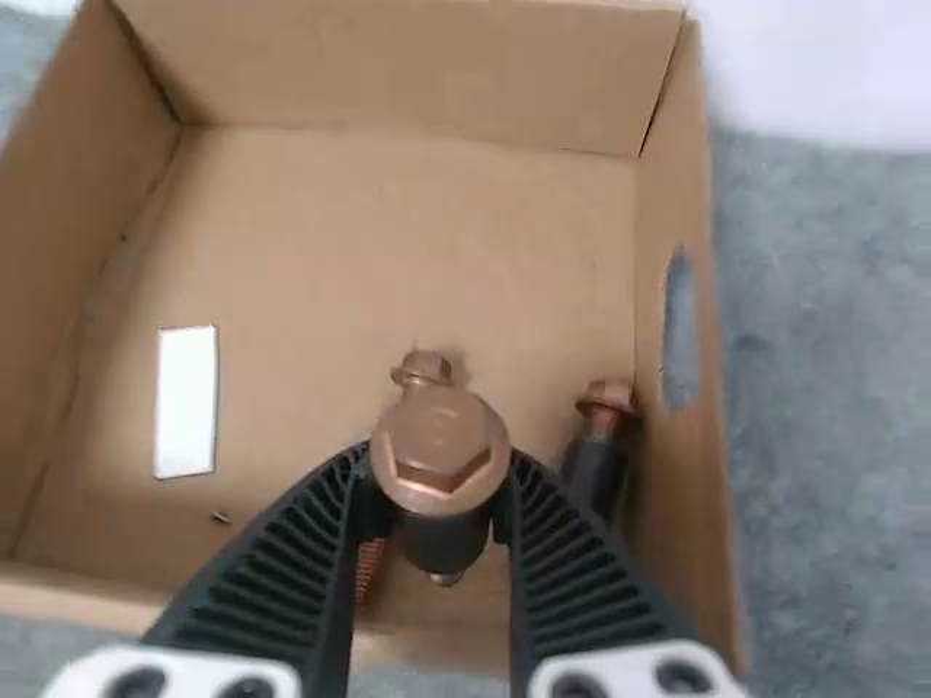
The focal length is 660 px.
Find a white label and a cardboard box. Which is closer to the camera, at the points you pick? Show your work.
White label: at (184, 400), depth: about 22.1 cm
Cardboard box: at (365, 87), depth: about 25.1 cm
Depths: 22.1 < 25.1
Answer: white label
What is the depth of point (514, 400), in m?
0.222
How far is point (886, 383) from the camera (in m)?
0.226
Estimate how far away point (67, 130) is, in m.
0.212
